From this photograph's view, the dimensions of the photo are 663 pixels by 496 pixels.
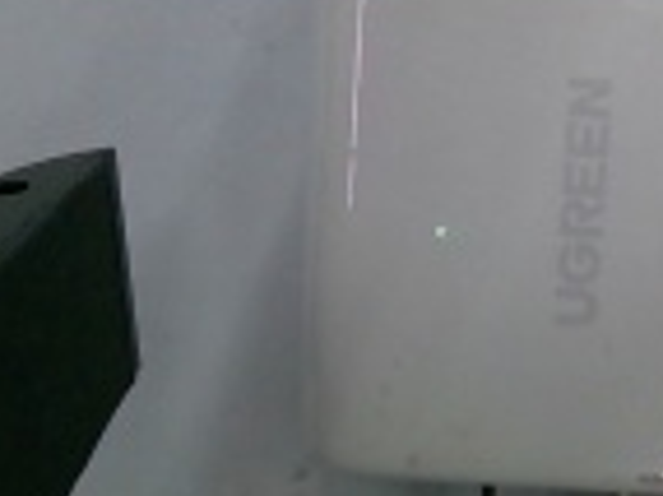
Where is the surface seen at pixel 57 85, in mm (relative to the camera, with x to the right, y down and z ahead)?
(-30, -18, 114)

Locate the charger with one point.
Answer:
[581, 210]

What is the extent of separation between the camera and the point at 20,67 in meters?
0.11

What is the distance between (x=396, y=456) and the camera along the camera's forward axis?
0.287 feet

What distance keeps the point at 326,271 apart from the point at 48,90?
0.04 m

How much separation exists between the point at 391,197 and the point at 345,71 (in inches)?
0.44

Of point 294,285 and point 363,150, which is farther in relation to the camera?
point 294,285

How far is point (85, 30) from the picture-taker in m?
0.11

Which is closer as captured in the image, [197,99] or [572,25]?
[572,25]

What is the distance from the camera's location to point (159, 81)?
0.11m

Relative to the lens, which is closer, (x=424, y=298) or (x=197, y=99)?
(x=424, y=298)

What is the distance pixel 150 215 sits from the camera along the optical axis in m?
0.12

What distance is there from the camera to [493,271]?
84mm

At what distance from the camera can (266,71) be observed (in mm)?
110

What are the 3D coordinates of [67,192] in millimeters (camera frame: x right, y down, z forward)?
(-22, -5, 90)

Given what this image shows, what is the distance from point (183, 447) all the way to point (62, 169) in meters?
0.04

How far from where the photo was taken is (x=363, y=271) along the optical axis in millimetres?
86
